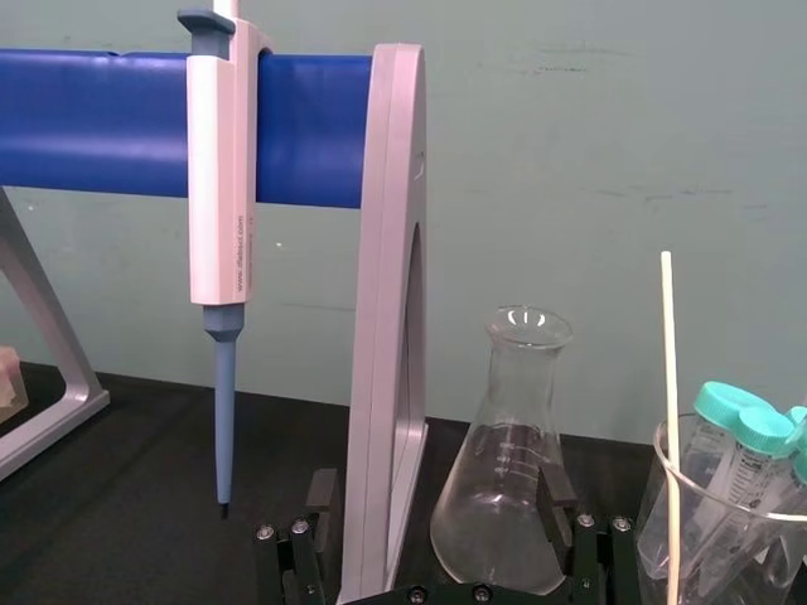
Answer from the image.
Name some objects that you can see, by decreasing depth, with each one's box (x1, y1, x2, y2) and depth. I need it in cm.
1. pipette stand: [0, 187, 110, 480]; 40.6 cm
2. translucent plastic box: [0, 345, 28, 424]; 40.4 cm
3. glass beaker: [430, 306, 572, 595]; 24.9 cm
4. plastic centrifuge tube: [638, 382, 773, 580]; 24.0 cm
5. pipette stand: [340, 45, 427, 601]; 23.3 cm
6. glass beaker: [636, 415, 807, 605]; 21.8 cm
7. plastic centrifuge tube: [694, 408, 794, 596]; 21.7 cm
8. white micropipette: [179, 0, 267, 517]; 19.6 cm

